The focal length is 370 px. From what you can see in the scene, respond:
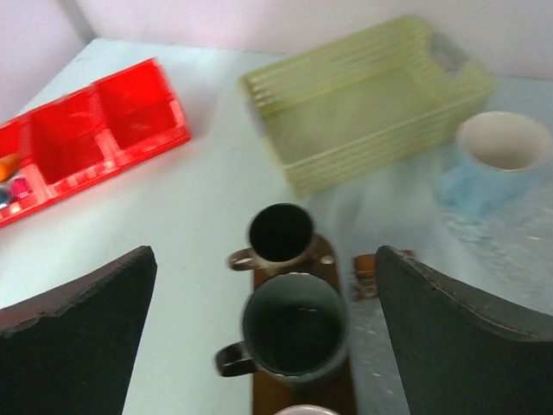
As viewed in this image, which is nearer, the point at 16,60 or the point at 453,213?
the point at 453,213

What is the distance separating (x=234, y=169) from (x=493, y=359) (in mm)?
511

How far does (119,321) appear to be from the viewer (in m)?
0.111

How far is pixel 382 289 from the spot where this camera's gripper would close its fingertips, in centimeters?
4.8

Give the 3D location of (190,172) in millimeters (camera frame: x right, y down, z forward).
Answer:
(-135, -55, 578)

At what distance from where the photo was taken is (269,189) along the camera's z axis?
532 millimetres

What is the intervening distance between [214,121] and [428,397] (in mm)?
589

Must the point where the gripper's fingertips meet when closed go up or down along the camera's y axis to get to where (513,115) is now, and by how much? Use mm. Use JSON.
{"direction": "up", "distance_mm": 113}

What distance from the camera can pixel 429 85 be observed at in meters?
0.582

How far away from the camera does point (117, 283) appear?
4.27 inches

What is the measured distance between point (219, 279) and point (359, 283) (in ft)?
0.594

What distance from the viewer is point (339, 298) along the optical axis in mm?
312

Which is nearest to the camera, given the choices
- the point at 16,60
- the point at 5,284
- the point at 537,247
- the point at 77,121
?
the point at 537,247

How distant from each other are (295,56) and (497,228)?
14.33 inches

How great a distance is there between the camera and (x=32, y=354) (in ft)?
0.227

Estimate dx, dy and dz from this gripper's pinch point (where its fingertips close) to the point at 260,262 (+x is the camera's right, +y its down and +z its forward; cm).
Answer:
(-1.0, 3.4, 20.1)

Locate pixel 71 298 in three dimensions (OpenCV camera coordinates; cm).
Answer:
(-5.0, 2.2, 8.8)

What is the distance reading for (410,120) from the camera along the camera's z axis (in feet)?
1.489

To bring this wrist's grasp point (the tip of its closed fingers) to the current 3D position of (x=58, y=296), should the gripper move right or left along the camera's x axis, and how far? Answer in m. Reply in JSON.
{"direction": "left", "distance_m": 0.049}

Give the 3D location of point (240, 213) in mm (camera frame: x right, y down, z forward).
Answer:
(-50, 9, 518)

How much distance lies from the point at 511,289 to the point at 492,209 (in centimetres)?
8.7

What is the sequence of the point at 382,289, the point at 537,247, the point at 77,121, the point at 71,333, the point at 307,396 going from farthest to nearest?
the point at 77,121 → the point at 537,247 → the point at 307,396 → the point at 382,289 → the point at 71,333

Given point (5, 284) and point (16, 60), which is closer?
point (5, 284)

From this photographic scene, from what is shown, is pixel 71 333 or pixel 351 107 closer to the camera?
pixel 71 333

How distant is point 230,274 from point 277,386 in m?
0.151

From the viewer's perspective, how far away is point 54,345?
0.251 ft

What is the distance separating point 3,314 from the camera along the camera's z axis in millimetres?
78
